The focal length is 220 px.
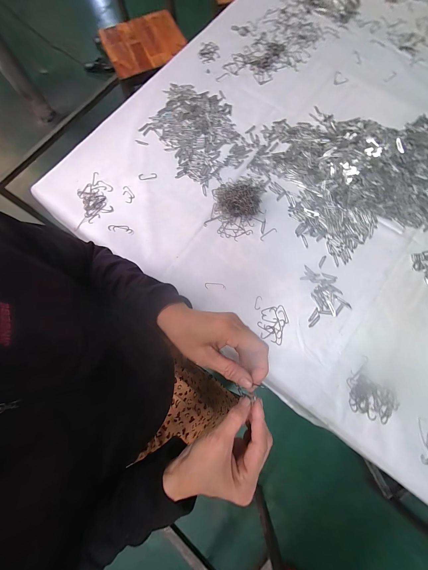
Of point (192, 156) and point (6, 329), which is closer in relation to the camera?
point (6, 329)

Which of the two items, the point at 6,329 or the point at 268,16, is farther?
the point at 268,16

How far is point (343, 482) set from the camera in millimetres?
1085

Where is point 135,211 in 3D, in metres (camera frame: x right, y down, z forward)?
(-0.182, -0.169, 0.517)

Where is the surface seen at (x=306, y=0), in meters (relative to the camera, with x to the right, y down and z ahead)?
(0.282, -0.873, 0.686)

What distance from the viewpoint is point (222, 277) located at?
478 mm

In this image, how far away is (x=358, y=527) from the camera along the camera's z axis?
0.969m

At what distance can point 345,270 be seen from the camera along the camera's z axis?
1.569 feet

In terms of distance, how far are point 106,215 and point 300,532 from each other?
149.2 centimetres

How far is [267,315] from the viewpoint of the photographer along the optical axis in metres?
0.457

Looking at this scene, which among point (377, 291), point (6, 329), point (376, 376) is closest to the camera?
point (6, 329)

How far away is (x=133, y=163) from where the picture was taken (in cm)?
54.5

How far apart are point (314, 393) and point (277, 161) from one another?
51.9cm

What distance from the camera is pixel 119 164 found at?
54.8 centimetres

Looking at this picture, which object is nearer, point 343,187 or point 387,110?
point 343,187

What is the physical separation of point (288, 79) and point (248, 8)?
0.276 m

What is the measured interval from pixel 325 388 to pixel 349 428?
0.247 ft

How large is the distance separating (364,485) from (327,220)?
4.217 feet

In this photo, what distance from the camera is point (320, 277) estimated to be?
47.6 cm

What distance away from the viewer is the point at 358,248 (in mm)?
492

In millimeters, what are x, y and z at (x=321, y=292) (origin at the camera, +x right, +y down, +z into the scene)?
(225, 15, 468)

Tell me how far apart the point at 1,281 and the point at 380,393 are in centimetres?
58.3

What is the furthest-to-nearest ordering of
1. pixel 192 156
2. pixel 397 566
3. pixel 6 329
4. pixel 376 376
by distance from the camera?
pixel 397 566
pixel 192 156
pixel 376 376
pixel 6 329
